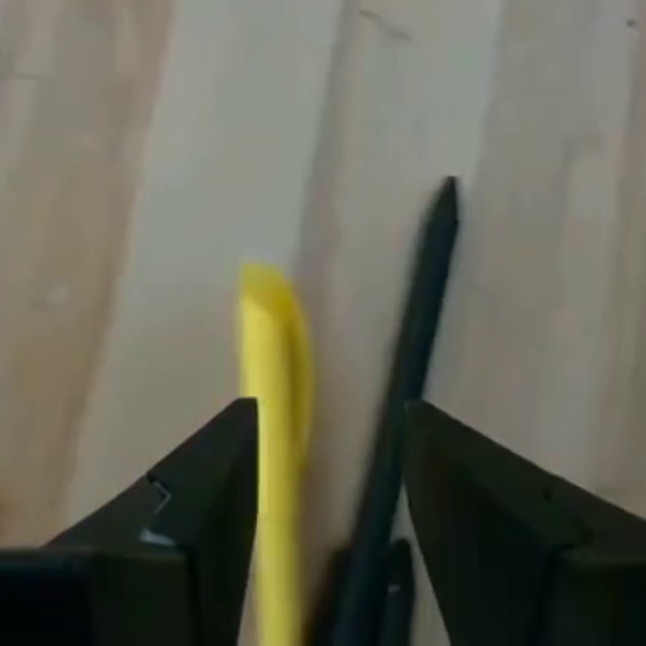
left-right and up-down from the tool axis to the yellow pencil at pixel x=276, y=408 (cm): 1.0 left, then 2.2 down
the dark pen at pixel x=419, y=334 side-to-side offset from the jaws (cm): 3.4 right
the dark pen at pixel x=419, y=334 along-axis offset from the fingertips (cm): 7.5
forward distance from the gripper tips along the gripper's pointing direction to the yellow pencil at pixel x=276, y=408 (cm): 4.8
